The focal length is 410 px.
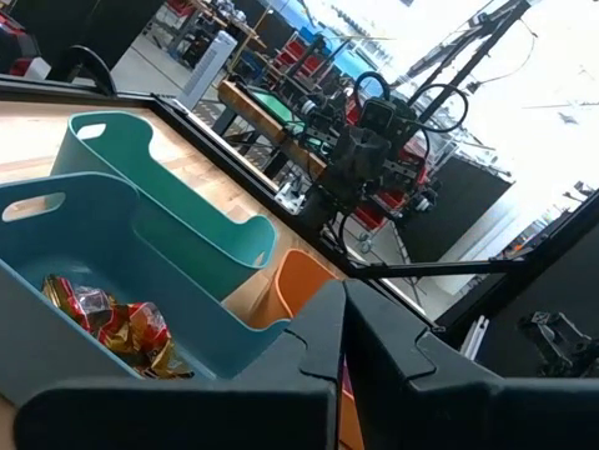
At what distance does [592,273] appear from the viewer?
2.688 m

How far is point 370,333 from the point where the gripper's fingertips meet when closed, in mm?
33

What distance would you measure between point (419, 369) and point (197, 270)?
296mm

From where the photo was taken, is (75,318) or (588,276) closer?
(75,318)

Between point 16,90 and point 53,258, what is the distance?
26.8 centimetres

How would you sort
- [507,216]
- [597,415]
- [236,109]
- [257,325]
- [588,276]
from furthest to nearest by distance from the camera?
[507,216] > [588,276] > [236,109] > [257,325] > [597,415]

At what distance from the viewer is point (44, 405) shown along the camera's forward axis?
3.5cm

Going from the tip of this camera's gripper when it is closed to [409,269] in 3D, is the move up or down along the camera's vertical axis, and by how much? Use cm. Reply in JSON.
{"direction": "down", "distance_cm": 6.3}

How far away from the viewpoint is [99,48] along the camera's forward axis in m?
2.886

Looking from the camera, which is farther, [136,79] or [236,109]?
[136,79]

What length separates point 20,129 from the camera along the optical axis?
41.4 centimetres

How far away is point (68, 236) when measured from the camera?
29.6 cm

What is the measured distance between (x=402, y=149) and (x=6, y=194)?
50.6cm

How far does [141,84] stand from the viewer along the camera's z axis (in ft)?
12.602

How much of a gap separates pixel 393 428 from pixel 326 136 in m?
0.574

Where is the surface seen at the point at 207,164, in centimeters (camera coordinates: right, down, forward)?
(-16.3, -10.8, 72.6)

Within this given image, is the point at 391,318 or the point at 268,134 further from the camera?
the point at 268,134

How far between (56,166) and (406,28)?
493.0 centimetres

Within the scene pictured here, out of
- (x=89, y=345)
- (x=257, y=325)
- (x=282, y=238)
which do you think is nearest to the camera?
(x=89, y=345)

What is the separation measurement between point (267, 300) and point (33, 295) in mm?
199

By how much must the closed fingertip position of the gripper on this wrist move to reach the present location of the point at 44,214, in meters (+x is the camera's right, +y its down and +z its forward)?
(-0.180, -0.027, 0.158)

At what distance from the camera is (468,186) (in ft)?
16.292

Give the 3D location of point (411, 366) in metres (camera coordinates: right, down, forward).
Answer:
(0.017, 0.022, 0.061)

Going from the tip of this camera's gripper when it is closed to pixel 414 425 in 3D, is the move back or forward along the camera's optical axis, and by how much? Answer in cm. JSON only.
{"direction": "back", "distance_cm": 5.4}

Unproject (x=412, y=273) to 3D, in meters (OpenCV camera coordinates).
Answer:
(0.212, 0.090, 0.754)

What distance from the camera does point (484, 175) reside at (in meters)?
4.891

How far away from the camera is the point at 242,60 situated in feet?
15.773
